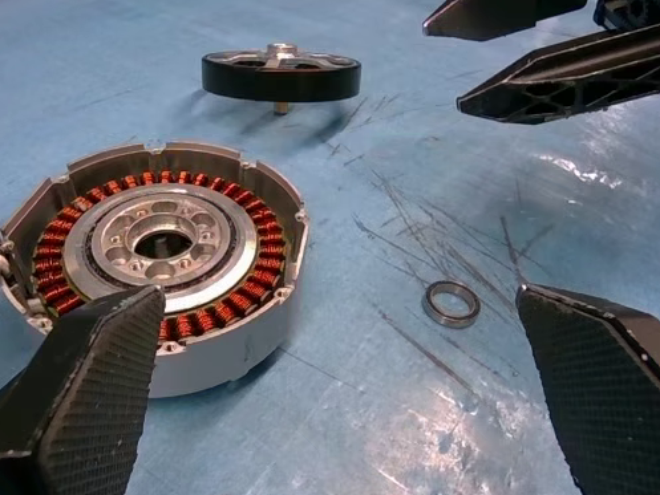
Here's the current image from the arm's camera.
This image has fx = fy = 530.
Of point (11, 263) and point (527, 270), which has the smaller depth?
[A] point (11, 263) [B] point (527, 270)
[A]
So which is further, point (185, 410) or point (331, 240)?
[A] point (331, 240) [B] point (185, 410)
[A]
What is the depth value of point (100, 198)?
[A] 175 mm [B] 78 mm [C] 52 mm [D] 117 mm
[A]
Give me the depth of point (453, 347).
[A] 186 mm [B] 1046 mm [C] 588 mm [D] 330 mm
[A]
